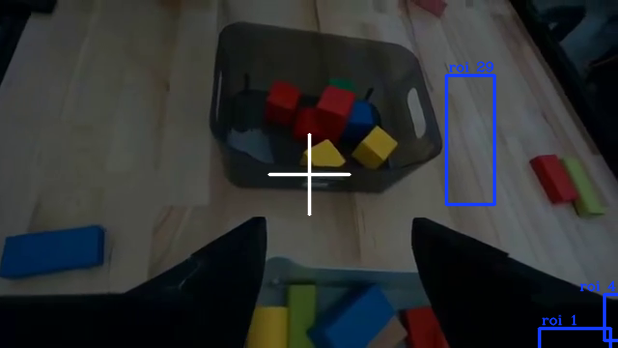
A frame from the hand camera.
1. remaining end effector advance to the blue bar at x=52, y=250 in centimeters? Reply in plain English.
The forward offset of the blue bar at x=52, y=250 from the gripper's fingertips along the gripper's axis is 10.0 cm.
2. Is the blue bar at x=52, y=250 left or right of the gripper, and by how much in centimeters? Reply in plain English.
Lining my fingers up with the blue bar at x=52, y=250 takes a sideways move of 20.5 cm left.
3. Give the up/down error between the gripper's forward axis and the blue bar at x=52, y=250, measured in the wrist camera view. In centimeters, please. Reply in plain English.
Aligning the fingers with the blue bar at x=52, y=250, as seen in the wrist camera, takes a vertical move of 7.9 cm down.
